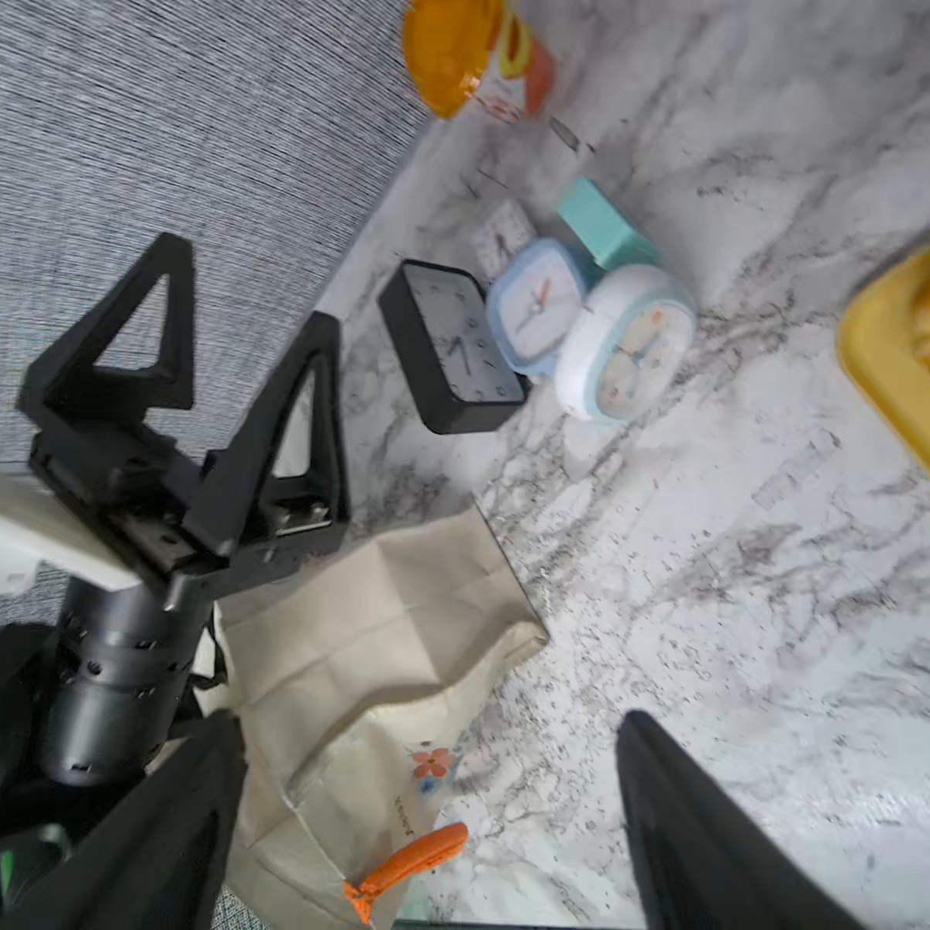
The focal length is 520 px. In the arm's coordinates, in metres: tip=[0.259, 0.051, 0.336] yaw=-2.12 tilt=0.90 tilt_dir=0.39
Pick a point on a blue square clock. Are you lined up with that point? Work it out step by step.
Blue square clock: at (537, 313)
Going straight down, the gripper lands at: (811, 545)
Gap right in the image ≈ -0.180 m
Gap up in the image ≈ 0.163 m
Image right, in the arm's axes = (cos(yaw), sin(yaw)) = (cos(-2.12), sin(-2.12)) = (-0.522, -0.853)
Image up, in the arm's axes = (-sin(yaw), cos(yaw)) = (0.853, -0.522)
Move = gap right × image right + gap up × image up = -0.180 × (-0.522, -0.853) + 0.163 × (0.853, -0.522) = (0.233, 0.068) m
Goal = tip + move = (0.259, 0.051) + (0.233, 0.068) = (0.492, 0.119) m
Length of the move = √(0.233² + 0.068²) = 0.243 m
Lined up (within 0.02 m)? 0.243 ≥ 0.02, so no
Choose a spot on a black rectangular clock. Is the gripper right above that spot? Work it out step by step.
Black rectangular clock: at (457, 347)
Going straight down, the gripper lands at: (811, 545)
Gap right in the image ≈ -0.236 m
Gap up in the image ≈ 0.140 m
Image right, in the arm's axes = (cos(yaw), sin(yaw)) = (cos(-2.12), sin(-2.12)) = (-0.522, -0.853)
Image up, in the arm's axes = (-sin(yaw), cos(yaw)) = (0.853, -0.522)
Move = gap right × image right + gap up × image up = -0.236 × (-0.522, -0.853) + 0.140 × (0.853, -0.522) = (0.243, 0.128) m
Goal = tip + move = (0.259, 0.051) + (0.243, 0.128) = (0.502, 0.179) m
Length of the move = √(0.243² + 0.128²) = 0.275 m
Lined up (within 0.02 m)? 0.275 ≥ 0.02, so no
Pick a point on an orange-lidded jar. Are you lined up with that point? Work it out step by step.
Orange-lidded jar: at (449, 47)
Going straight down, the gripper lands at: (811, 545)
Gap right in the image ≈ -0.202 m
Gap up in the image ≈ 0.340 m
Image right, in the arm's axes = (cos(yaw), sin(yaw)) = (cos(-2.12), sin(-2.12)) = (-0.522, -0.853)
Image up, in the arm's axes = (-sin(yaw), cos(yaw)) = (0.853, -0.522)
Move = gap right × image right + gap up × image up = -0.202 × (-0.522, -0.853) + 0.340 × (0.853, -0.522) = (0.395, -0.005) m
Goal = tip + move = (0.259, 0.051) + (0.395, -0.005) = (0.654, 0.046) m
Length of the move = √(0.395² + (-0.005)²) = 0.395 m
Lined up (within 0.02 m)? 0.395 ≥ 0.02, so no
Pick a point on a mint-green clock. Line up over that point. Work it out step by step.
Mint-green clock: at (601, 225)
Going straight down, the gripper lands at: (811, 545)
Gap right in the image ≈ -0.109 m
Gap up in the image ≈ 0.203 m
Image right, in the arm's axes = (cos(yaw), sin(yaw)) = (cos(-2.12), sin(-2.12)) = (-0.522, -0.853)
Image up, in the arm's axes = (-sin(yaw), cos(yaw)) = (0.853, -0.522)
Move = gap right × image right + gap up × image up = -0.109 × (-0.522, -0.853) + 0.203 × (0.853, -0.522) = (0.230, -0.013) m
Goal = tip + move = (0.259, 0.051) + (0.230, -0.013) = (0.489, 0.038) m
Length of the move = √(0.230² + (-0.013)²) = 0.230 m
Lined up already (within 0.02 m)? 0.230 ≥ 0.02, so no
